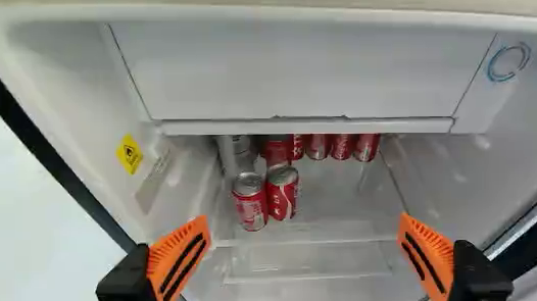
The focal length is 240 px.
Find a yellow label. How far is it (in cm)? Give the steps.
Position in the image: (129, 152)
Edge pixels: (120, 140), (138, 167)
Size in pixels = sqrt((138 - 120)^2 + (167 - 140)^2) = 32 px
Real size ≈ 3.1 cm
Depth = focal length * real size / size in pixels = 240 * 3.1 / 32 = 23.2 cm
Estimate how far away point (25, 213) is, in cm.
91.5
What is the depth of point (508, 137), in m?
0.26
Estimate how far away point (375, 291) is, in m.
0.67
